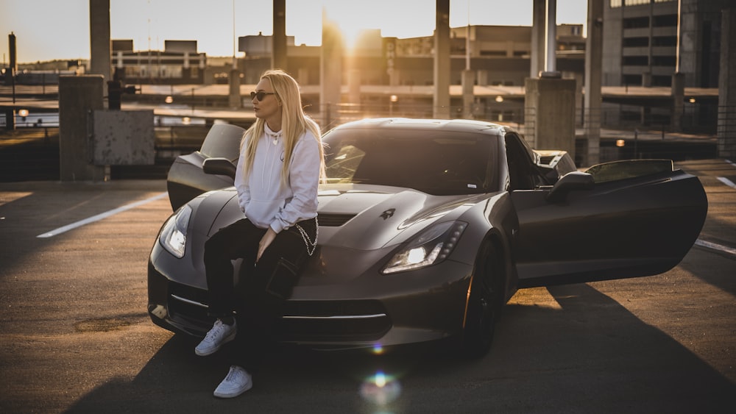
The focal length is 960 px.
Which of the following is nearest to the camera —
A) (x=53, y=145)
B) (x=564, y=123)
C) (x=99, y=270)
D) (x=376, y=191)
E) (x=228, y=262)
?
(x=228, y=262)

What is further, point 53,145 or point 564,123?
point 53,145

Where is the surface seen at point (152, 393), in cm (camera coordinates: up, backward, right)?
(-92, -475, -107)

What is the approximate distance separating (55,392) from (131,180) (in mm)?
13692

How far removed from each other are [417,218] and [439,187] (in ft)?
2.89

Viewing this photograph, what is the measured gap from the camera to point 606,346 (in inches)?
230

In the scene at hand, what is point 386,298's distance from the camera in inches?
189

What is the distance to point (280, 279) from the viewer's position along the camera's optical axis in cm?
471

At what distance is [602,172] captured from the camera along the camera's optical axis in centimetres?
709

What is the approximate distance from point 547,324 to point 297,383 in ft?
7.09

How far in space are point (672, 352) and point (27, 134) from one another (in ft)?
84.0

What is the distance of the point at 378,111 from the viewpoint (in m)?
72.1

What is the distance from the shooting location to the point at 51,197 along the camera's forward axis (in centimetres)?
1478

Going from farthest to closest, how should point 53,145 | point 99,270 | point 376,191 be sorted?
point 53,145 → point 99,270 → point 376,191

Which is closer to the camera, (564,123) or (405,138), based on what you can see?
(405,138)

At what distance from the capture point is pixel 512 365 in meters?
5.35

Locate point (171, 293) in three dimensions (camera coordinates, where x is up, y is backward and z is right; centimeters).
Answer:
(-47, -520, -106)

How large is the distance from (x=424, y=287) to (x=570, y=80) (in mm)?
16868

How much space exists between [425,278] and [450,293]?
0.55 ft

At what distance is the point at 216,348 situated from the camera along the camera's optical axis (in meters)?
4.87

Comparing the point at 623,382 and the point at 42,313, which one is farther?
the point at 42,313

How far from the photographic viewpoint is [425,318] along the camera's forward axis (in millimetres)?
4918

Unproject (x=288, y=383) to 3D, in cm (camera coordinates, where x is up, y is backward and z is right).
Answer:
(-91, -493, -41)
